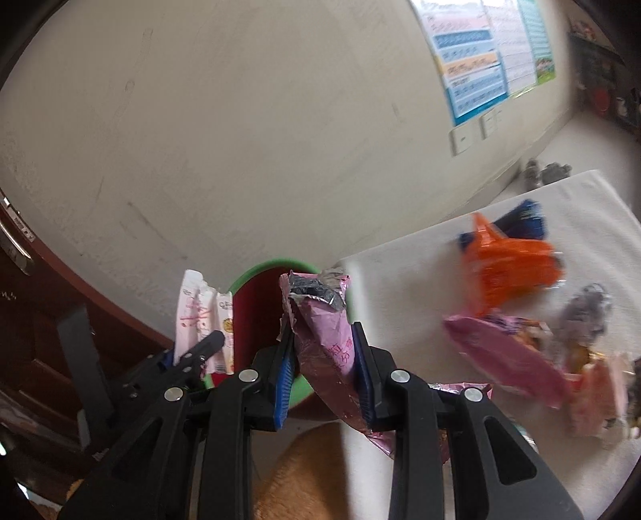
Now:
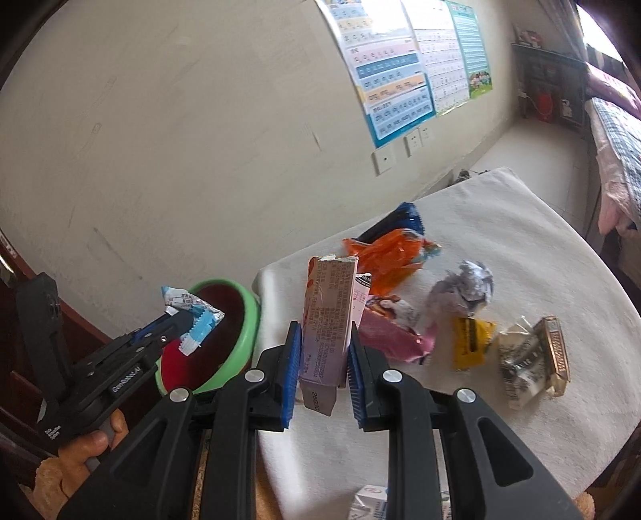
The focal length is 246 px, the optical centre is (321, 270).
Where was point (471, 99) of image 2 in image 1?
[538, 85]
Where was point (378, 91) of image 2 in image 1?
[456, 65]
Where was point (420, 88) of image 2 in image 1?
[494, 67]
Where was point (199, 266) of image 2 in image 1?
[255, 246]
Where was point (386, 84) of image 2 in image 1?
[463, 58]
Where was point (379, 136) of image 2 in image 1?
[458, 113]
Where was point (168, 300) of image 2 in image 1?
moved
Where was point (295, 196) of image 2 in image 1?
[370, 171]
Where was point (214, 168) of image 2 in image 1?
[279, 132]
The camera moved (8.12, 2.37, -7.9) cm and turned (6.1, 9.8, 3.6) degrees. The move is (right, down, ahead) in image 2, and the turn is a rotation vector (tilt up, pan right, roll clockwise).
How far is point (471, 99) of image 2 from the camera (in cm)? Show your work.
Match in image 1: (538, 85)
Lens distortion: too large to triangulate
Estimated depth ≈ 87.1 cm
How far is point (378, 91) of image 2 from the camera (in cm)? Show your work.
Match in image 1: (456, 65)
Lens distortion: too large to triangulate
Estimated depth ≈ 61.8 cm
